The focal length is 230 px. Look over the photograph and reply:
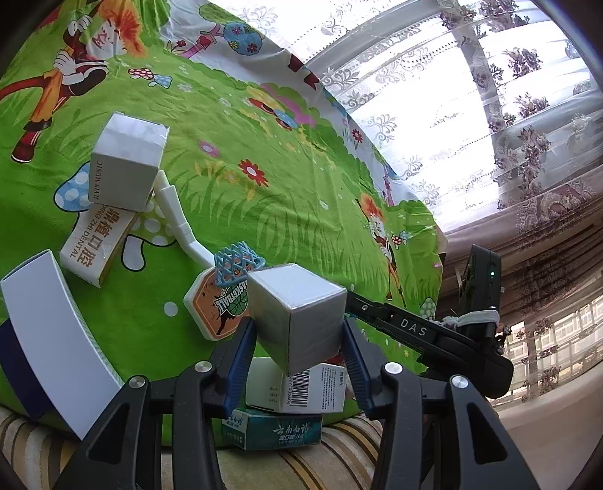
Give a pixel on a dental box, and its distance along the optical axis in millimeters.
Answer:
(96, 241), 92 millimeters

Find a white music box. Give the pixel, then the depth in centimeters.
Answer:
(124, 166), 8.6 centimeters

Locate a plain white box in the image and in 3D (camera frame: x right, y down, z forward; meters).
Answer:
(296, 302), at (-0.002, 0.024, 0.095)

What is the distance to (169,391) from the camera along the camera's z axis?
0.203ft

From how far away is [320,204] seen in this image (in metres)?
0.332

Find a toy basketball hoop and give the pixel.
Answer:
(221,306)

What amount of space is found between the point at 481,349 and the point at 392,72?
667mm

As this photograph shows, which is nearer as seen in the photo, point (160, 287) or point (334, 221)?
point (160, 287)

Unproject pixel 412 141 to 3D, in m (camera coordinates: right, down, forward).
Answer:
(0.361, -0.344, 0.650)

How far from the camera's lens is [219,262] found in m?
0.133

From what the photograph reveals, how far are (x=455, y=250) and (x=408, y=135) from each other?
602 millimetres

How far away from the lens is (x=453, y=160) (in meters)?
0.691

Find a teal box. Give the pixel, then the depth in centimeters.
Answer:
(278, 431), 11.3 centimeters

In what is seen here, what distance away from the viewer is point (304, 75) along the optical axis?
431 mm

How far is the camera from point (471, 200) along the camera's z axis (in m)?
0.854

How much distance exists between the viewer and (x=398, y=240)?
551mm

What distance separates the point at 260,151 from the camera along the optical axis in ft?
0.906

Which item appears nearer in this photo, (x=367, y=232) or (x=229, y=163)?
(x=229, y=163)

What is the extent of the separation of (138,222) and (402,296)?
1.547ft

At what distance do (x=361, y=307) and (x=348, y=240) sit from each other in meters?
0.176

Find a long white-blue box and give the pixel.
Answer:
(54, 340)

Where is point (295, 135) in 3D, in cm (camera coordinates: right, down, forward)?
(-0.9, -19.4, 38.0)

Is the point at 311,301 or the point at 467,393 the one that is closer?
the point at 467,393
